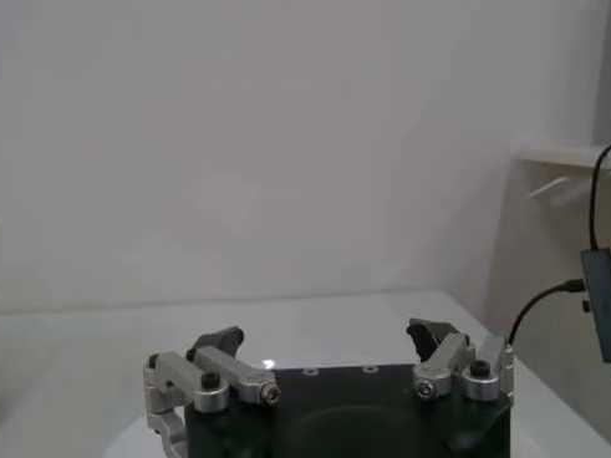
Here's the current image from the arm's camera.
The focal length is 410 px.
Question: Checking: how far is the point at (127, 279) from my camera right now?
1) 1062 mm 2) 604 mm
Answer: 2

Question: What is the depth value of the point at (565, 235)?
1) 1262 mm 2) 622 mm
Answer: 2

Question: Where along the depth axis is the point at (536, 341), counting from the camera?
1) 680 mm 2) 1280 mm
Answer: 1

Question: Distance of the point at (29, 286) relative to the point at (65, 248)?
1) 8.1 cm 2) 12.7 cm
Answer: 1

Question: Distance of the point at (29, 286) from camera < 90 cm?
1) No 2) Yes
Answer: 2

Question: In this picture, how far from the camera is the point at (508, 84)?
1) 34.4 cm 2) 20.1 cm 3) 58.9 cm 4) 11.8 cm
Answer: 3

